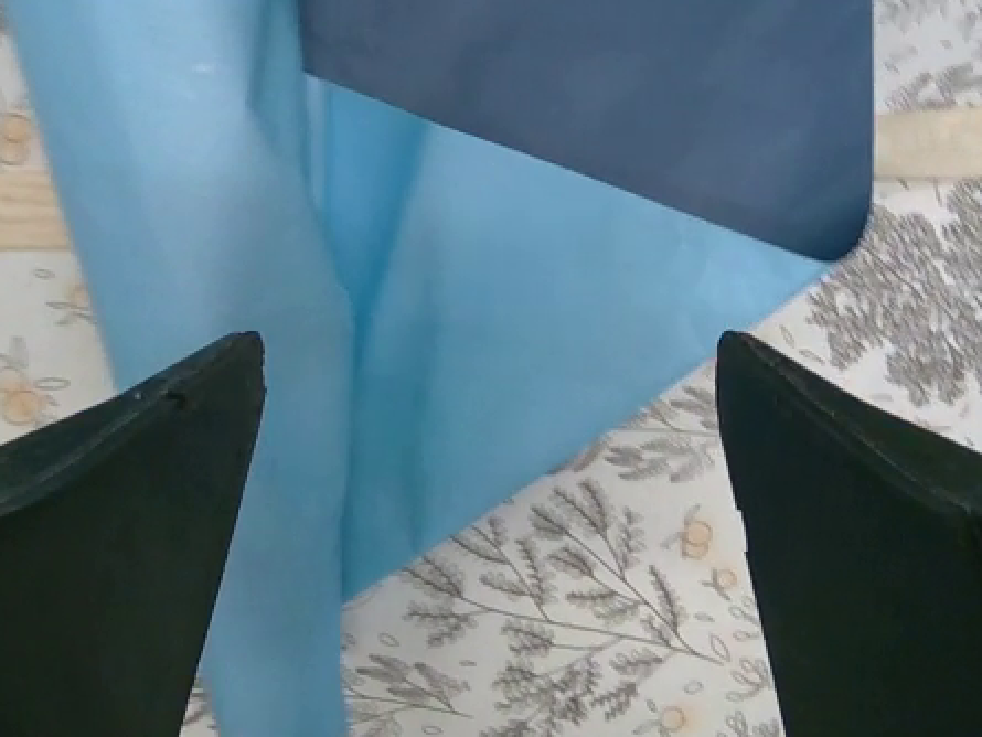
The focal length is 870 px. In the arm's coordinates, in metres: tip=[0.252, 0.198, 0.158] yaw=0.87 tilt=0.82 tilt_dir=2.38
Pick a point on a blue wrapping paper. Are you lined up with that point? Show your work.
Blue wrapping paper: at (466, 305)
Going straight down, the gripper lands at: (469, 281)
Gap right in the picture ≈ -0.001 m
Gap up in the picture ≈ -0.008 m
Picture right, in the arm's axes = (cos(yaw), sin(yaw)) = (cos(0.87), sin(0.87)) = (0.645, 0.764)
Picture up, in the arm's axes = (-sin(yaw), cos(yaw)) = (-0.764, 0.645)
Move = gap right × picture right + gap up × picture up = -0.001 × (0.645, 0.764) + (-0.008) × (-0.764, 0.645) = (0.005, -0.006) m
Goal = tip + move = (0.252, 0.198) + (0.005, -0.006) = (0.257, 0.192) m
Distance to move = √(0.005² + (-0.006)²) = 0.008 m
Lined up (within 0.02 m)? 0.008 < 0.02, so yes
